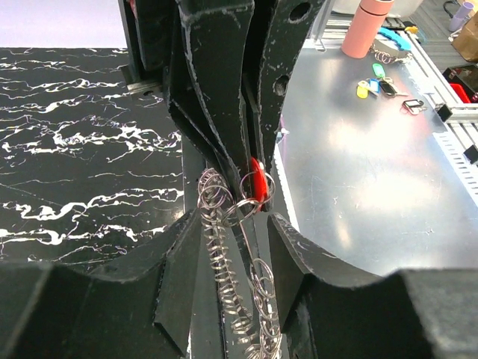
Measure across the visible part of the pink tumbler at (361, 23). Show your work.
Real size: about 6.0 cm
Edges: (353, 19), (377, 31)
Size in the image = sqrt((377 - 353)^2 + (31 - 19)^2) = 27 px
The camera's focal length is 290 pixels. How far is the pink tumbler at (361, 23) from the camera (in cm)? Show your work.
Depth = focal length * real size / size in the image = 290 * 6.0 / 27 = 64.4 cm
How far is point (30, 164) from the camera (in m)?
0.460
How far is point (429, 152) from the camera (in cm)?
56.5
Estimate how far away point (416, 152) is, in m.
0.561
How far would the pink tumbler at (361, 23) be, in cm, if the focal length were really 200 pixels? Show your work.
Depth = focal length * real size / size in the image = 200 * 6.0 / 27 = 44.4 cm
